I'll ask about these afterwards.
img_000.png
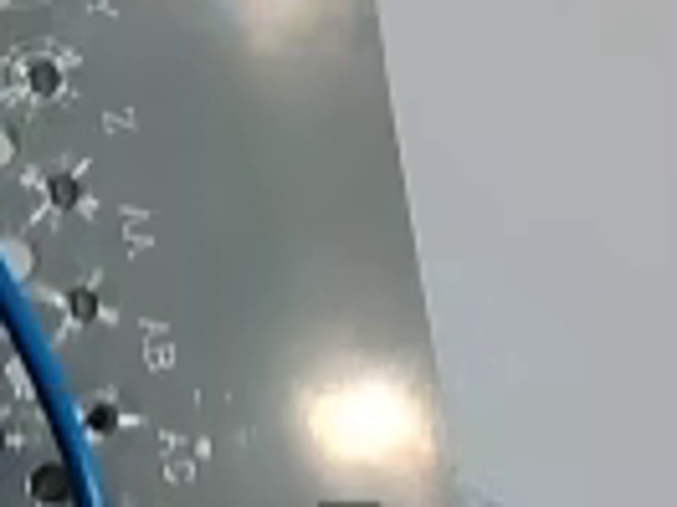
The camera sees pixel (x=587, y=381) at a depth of 309mm.
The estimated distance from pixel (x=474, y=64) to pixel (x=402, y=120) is 18mm.
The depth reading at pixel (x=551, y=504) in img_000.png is 304mm.
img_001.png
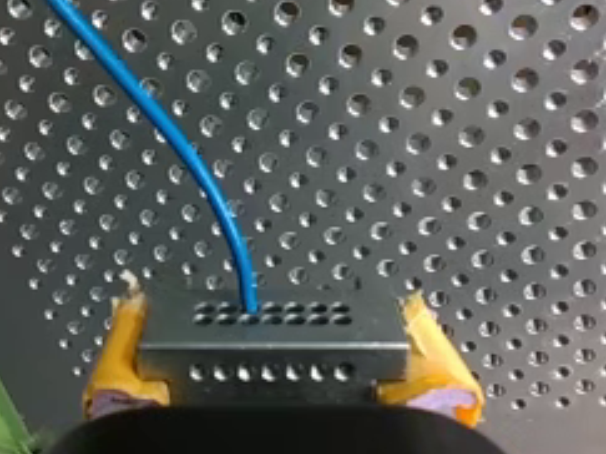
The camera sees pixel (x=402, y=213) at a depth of 320mm.
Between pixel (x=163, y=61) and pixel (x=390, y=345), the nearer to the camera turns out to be pixel (x=390, y=345).
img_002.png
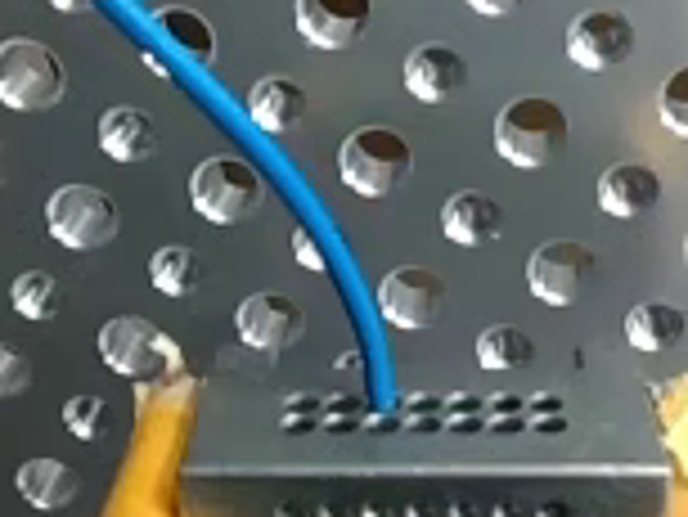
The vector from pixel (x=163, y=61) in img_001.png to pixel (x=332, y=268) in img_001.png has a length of 118mm.
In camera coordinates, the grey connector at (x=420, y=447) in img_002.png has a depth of 124mm.
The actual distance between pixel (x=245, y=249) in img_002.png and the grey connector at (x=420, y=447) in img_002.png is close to 61mm.
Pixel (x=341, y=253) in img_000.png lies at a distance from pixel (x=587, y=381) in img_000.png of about 62mm.
